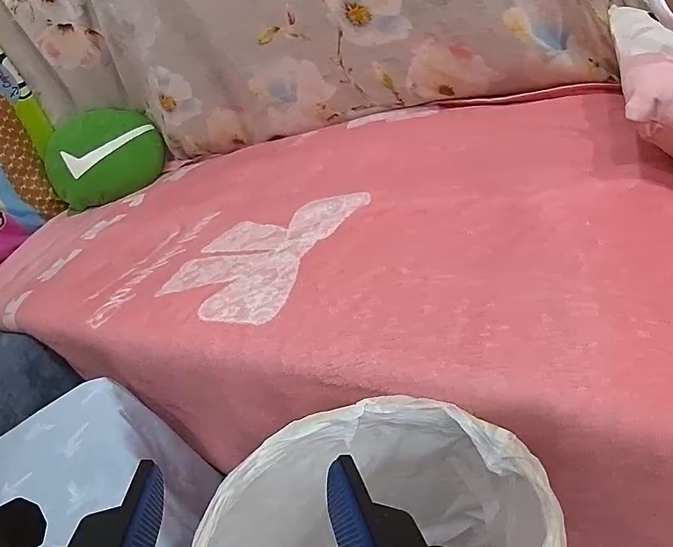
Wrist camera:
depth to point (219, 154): 122.5 centimeters
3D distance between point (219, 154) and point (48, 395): 76.2 centimeters
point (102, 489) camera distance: 36.8 centimeters
